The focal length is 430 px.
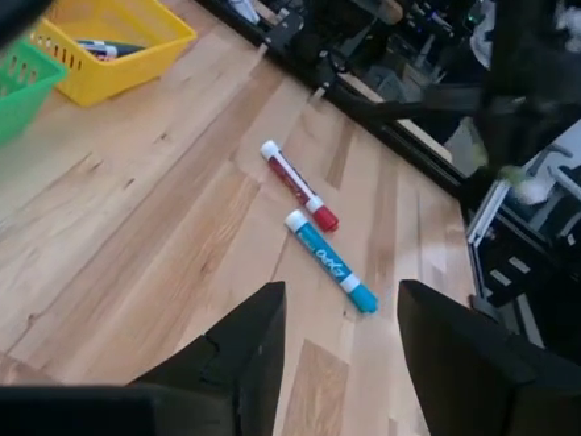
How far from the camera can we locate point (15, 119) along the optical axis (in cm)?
28.9

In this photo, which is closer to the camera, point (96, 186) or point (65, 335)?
point (65, 335)

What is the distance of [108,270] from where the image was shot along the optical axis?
287 mm

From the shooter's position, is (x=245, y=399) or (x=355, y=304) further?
(x=355, y=304)

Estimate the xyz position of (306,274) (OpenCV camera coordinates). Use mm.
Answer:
(15, 52, 394)

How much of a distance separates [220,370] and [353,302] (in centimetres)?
35.5

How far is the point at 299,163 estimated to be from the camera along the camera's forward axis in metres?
0.513

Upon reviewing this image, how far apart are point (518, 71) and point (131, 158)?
34.3 centimetres

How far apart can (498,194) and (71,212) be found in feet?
1.996

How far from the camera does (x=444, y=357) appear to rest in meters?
0.078

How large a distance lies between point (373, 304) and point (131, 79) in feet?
1.005

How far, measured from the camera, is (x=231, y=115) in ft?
1.626

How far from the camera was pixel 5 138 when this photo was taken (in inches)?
11.93

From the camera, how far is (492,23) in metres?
0.394

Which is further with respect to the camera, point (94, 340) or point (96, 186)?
point (96, 186)

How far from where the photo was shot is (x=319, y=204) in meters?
0.453

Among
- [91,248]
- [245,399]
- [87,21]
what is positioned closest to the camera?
[245,399]

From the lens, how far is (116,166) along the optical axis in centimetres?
35.0

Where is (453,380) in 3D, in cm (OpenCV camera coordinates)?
(2.9, 2.9, 7.4)

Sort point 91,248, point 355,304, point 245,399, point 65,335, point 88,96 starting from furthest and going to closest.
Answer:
point 355,304 → point 88,96 → point 91,248 → point 65,335 → point 245,399

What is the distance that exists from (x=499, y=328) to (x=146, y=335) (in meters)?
0.243

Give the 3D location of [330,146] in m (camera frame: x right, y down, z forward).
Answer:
(0.054, -0.097, 0.585)

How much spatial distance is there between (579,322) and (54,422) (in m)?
2.784
